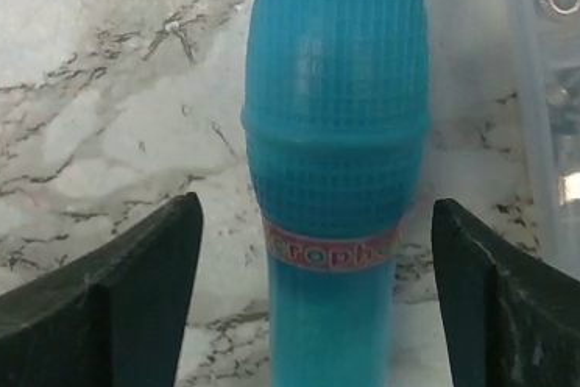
Point to a microphone, then give the depth in mm.
(x=331, y=208), 136 mm

